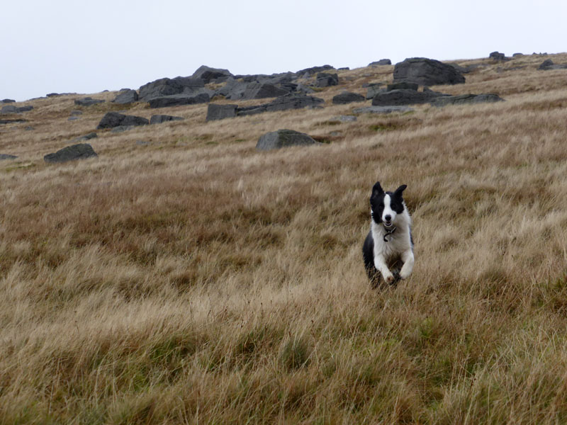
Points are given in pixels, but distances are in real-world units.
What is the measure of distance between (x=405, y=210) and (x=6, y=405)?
3551 mm

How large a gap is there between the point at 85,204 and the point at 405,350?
7742mm

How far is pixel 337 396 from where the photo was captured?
6.88 ft

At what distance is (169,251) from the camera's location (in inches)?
237

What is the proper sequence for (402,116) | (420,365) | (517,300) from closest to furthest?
(420,365), (517,300), (402,116)

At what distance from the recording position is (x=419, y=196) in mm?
7773

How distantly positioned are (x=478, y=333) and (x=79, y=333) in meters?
2.95

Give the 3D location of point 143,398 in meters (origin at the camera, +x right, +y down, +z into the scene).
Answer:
(-0.76, 1.02, 2.02)

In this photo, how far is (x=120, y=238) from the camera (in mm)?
6523

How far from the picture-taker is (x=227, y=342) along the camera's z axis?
8.65 ft

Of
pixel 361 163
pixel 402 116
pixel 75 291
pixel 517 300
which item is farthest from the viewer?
pixel 402 116

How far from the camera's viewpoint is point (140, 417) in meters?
1.95

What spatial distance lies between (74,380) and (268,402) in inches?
47.4

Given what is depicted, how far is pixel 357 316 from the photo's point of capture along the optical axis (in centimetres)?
306

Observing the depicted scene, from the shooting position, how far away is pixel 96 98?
77500mm

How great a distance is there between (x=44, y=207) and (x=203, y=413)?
8.10 meters

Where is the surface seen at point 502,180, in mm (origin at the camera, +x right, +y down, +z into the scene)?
(4783, -688, 8086)

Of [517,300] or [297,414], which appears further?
[517,300]

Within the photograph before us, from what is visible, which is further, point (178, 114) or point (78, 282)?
point (178, 114)

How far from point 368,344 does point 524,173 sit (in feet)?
25.3

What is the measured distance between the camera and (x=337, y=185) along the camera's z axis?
9.21 meters

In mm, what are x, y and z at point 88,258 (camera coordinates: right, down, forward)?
(-2894, 680, 5516)

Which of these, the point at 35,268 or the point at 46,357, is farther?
the point at 35,268
